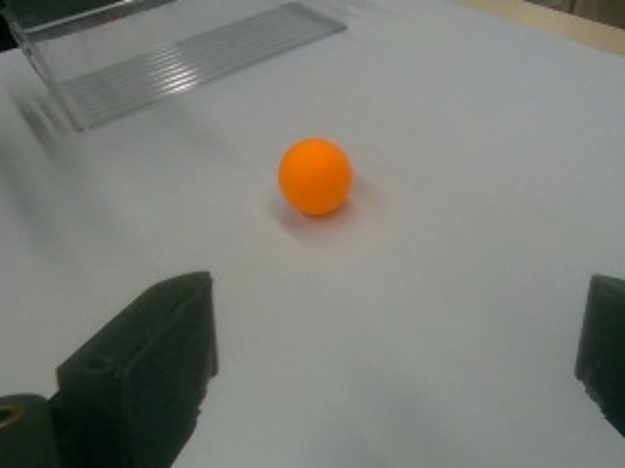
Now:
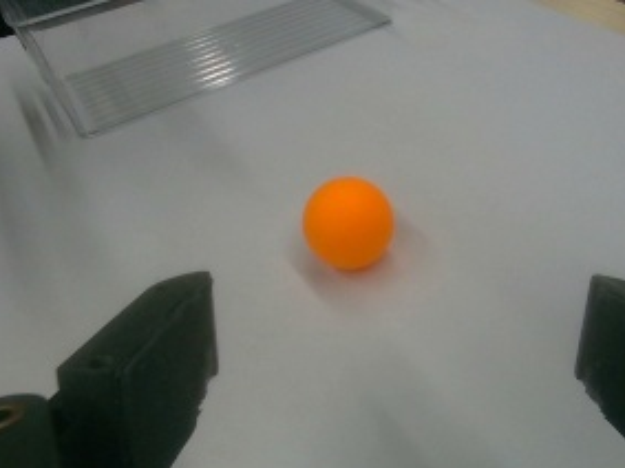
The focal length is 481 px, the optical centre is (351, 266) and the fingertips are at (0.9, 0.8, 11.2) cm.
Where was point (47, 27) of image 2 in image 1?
[50, 38]
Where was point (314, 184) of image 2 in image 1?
[287, 145]
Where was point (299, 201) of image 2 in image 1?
[275, 161]
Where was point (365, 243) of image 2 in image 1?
[329, 191]
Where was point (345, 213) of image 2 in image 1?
[312, 165]
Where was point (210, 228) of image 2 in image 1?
[199, 195]
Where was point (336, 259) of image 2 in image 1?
[305, 205]
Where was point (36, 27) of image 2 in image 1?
[41, 35]
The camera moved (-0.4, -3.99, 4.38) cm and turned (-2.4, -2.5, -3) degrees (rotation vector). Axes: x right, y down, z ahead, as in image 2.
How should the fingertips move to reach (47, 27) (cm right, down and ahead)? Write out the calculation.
Match in image 1: (50, 38)
Lens distortion: small
Corrected for the turn = (50, 38) rotated by (2.4, 2.5, 3) degrees = (85, 4)
Shift in x = 85 - 47 = 38 px
Pixels from centre = 85 - 351 = -266 px
Depth = (focal length * move right - pixels from centre * move ahead) / shift = (481 * (-0.4) - (-266) * 4.38) / 38 = (-192.4 - (-1165.08)) / 38 = 972.68 / 38 = 25.6 cm
Right of the camera ~ -16.3 cm
Down from the camera ~ -12.8 cm
From the fingertips = (right, down, depth) - fingertips = (-16.3, -12.8, 25.6) - (0.9, 0.8, 11.2) = (-17.2, -13.6, 14.4) cm
Between the fingers? no
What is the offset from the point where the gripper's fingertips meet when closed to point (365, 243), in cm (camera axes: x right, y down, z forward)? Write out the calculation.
Match in image 1: (329, 191)
Lens distortion: small
Corrected for the turn = (329, 191) rotated by (2.4, 2.5, 3) degrees = (354, 170)
Shift in y = 170 - 243 = -73 px
Pixels from centre = 170 - 266 = -96 px
Depth = (focal length * move down - pixels from centre * move ahead) / shift = (481 * (-3.99) - (-96) * 4.38) / (-73) = (-1919.19 - (-420.48)) / (-73) = -1498.71 / (-73) = 20.5 cm
Right of the camera = (x - centre x) * depth / focal length = (365 - 351) * 20.5 / 481 = 0.6 cm
Down from the camera = (y - centre y) * depth / focal length = (243 - 266) * 20.5 / 481 = -1.0 cm
From the fingertips = (right, down, depth) - fingertips = (0.6, -1.0, 20.5) - (0.9, 0.8, 11.2) = (-0.3, -1.8, 9.3) cm
Between the fingers? no
